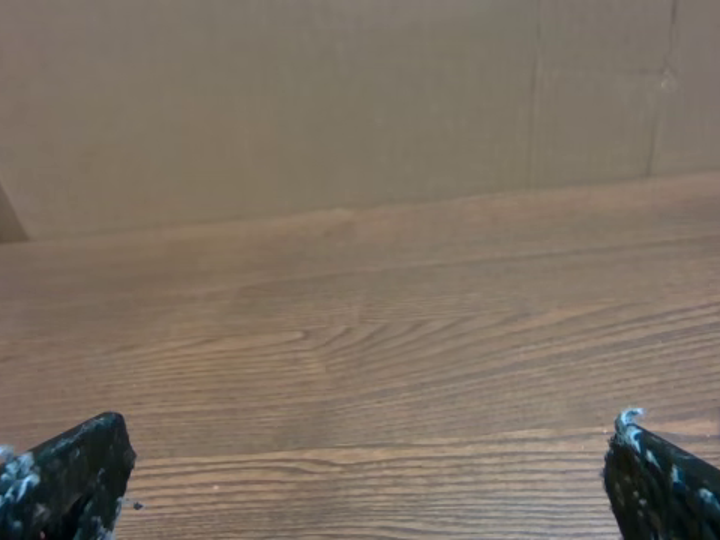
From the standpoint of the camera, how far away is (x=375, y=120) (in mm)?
574

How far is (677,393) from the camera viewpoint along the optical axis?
0.299m

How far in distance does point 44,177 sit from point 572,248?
0.641 meters

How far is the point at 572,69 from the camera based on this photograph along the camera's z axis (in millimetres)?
535

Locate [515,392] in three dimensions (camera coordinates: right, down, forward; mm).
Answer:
(103, 81, 321)

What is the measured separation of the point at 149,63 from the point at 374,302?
0.385 m

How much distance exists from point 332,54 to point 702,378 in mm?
464

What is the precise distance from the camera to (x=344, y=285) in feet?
1.526

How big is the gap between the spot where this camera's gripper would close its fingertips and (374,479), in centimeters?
20.3

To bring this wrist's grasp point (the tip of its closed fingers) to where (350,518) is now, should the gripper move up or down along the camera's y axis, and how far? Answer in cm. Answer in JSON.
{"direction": "down", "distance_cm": 10.0}

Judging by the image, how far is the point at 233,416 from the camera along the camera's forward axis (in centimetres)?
33.9

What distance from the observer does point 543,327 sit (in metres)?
0.372

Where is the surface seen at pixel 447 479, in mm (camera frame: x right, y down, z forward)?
(49, 118, 272)

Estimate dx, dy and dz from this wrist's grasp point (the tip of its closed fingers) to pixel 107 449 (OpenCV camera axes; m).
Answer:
(-0.048, -0.002, -0.007)

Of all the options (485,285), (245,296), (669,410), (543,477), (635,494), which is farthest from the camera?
(245,296)

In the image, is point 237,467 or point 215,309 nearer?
point 237,467

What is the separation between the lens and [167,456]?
31.6 centimetres

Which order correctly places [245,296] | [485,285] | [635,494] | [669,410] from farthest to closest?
[245,296] → [485,285] → [669,410] → [635,494]

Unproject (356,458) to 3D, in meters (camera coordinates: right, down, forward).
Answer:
(-0.002, 0.114, 0.294)

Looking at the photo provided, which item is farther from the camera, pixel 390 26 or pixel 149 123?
pixel 149 123

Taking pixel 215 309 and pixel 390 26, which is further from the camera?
pixel 390 26

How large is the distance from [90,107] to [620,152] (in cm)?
63.7

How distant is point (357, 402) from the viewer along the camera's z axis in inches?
13.11

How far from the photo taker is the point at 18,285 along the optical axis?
56.3cm

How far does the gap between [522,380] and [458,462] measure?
0.264 ft

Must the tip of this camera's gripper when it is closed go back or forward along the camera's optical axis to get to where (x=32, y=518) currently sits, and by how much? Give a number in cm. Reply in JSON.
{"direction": "back", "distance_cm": 2.4}
